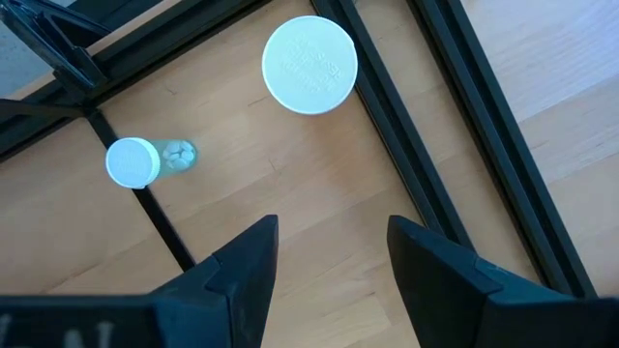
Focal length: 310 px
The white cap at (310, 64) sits 7.7 cm from the gripper's fingertips.
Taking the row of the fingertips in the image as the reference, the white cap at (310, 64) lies above it.
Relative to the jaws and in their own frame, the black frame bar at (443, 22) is 7.1 cm to the right, 7.5 cm up and 10.9 cm forward.
